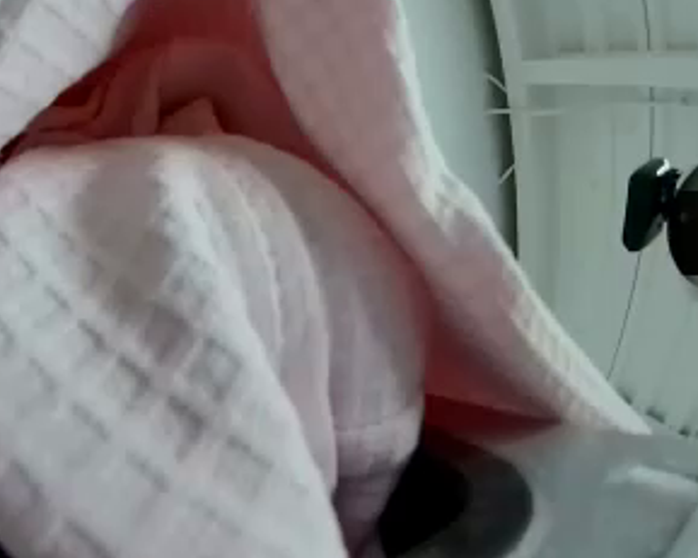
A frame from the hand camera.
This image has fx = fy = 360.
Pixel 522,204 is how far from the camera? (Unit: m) about 1.942m
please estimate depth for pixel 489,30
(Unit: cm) about 155.8cm
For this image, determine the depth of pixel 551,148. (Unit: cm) about 171.0cm
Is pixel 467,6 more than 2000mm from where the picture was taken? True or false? false
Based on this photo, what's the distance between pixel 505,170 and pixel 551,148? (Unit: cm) about 31.1cm
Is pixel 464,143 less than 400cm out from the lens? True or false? true
